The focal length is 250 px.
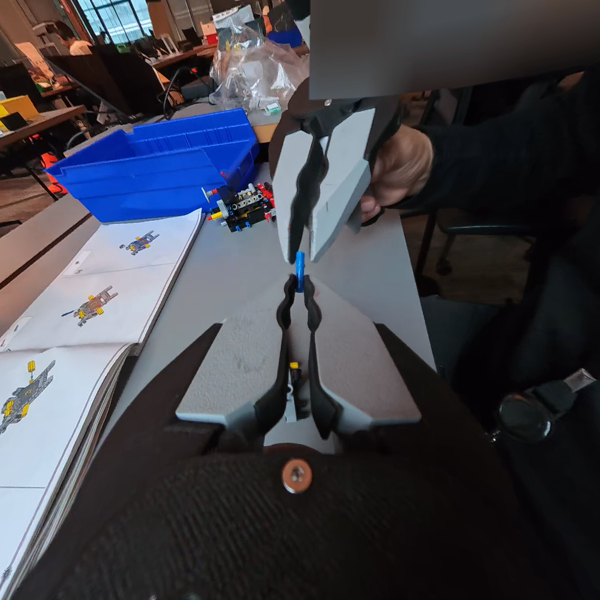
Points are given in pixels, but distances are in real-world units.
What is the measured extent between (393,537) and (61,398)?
28.8cm

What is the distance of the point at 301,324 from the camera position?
0.25 m

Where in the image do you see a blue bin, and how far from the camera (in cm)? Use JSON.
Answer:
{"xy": [156, 168], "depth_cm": 37.8}

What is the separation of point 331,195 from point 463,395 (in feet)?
0.73

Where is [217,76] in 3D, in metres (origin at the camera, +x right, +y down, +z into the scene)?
(-0.187, -0.503, 0.568)

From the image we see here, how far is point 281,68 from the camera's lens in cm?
54.0

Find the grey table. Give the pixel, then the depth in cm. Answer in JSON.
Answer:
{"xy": [233, 276], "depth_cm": 31.3}

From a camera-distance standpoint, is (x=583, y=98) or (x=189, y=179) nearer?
(x=583, y=98)

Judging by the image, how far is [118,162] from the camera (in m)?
0.38

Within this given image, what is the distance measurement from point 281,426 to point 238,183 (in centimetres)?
39.0

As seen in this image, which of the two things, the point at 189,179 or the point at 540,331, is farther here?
the point at 189,179

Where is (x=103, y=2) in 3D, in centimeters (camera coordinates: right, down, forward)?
(-386.5, -587.3, 496.2)

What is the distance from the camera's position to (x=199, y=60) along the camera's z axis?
2993 mm

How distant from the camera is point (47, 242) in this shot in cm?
45.7

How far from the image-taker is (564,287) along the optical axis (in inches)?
7.36

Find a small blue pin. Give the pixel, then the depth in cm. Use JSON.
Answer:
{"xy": [299, 269], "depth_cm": 14.5}

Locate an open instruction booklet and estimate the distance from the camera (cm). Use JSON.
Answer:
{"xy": [97, 292], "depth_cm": 32.6}

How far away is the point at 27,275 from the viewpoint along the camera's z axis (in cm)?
39.2

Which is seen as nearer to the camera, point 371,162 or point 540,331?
point 371,162

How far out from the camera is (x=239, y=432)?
0.07 m

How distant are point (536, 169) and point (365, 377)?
34.3cm
